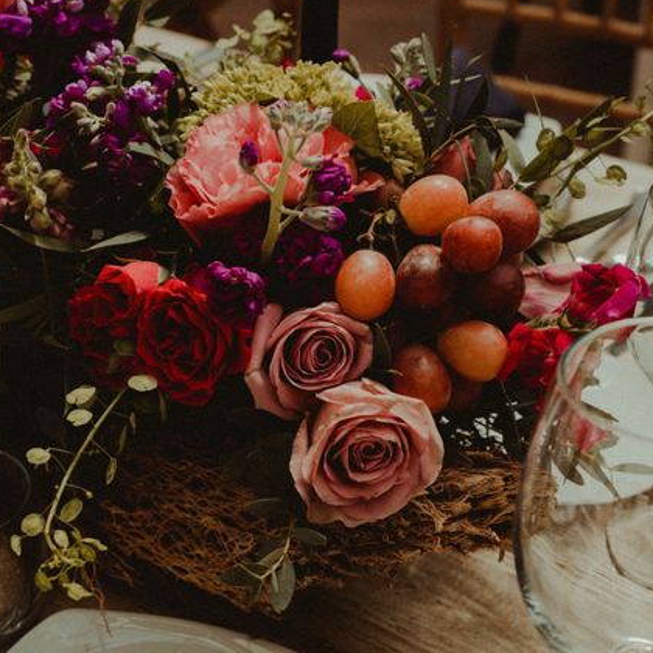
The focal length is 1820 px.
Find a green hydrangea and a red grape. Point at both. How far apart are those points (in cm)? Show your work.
Green hydrangea: at (269, 89), depth ≈ 73.3 cm
Red grape: at (473, 350), depth ≈ 68.1 cm
Difference across the image ≈ 12.8 cm
Depth difference = 73.3 - 68.1 = 5.2 cm
Straight-line distance = √(difference across the image² + depth difference²) = √(12.8² + 5.2²) = 13.8 cm
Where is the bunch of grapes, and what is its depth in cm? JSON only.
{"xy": [445, 289], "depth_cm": 68.4}
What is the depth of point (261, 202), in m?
0.69
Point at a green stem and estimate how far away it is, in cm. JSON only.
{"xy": [72, 470], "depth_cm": 69.6}
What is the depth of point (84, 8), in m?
0.77
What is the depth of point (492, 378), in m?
0.69
